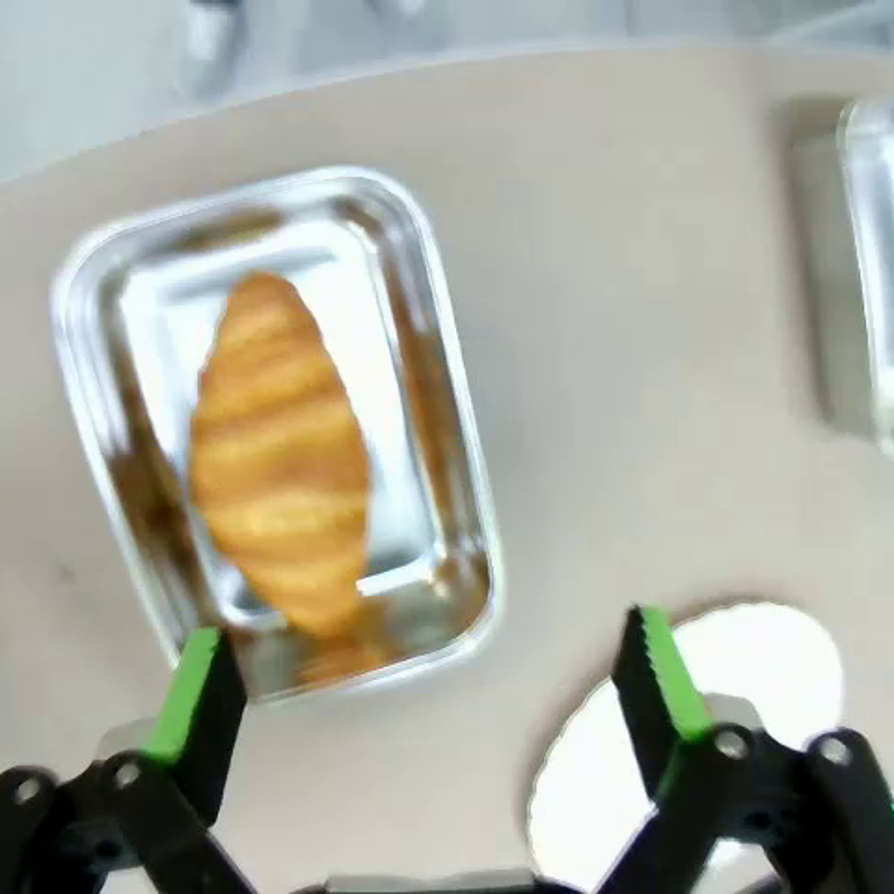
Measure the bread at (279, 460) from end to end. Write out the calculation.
Real size ~ 12.7 cm
Opposite edges: (279, 278), (279, 609)
Apparent size = 609 - 278 = 331 px
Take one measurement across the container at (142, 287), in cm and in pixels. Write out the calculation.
Real size ~ 13.0 cm
Opposite edges: (100, 486), (467, 398)
Apparent size = sqrt((467 - 100)**2 + (486 - 398)**2) = 377 px
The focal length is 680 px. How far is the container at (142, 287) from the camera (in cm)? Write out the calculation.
Distance from the camera = focal length * real size / apparent size = 680 * 13.0 / 377 = 23.4 cm
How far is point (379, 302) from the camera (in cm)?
26.7
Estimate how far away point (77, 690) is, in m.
0.292
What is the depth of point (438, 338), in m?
0.225
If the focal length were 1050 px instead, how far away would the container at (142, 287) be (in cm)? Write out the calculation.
Distance from the camera = focal length * real size / apparent size = 1050 * 13.0 / 377 = 36.2 cm
